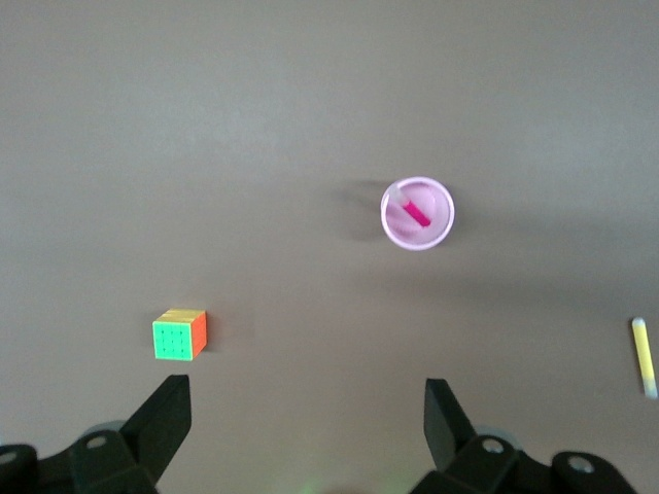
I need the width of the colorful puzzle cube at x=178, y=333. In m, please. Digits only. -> 0.077
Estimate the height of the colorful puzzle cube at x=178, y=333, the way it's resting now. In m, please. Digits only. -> 0.056
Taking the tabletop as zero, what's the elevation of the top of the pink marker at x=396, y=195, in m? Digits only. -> 0.106
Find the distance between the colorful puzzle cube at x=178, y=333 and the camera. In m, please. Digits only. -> 0.596
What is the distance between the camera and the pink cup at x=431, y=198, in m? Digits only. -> 0.570
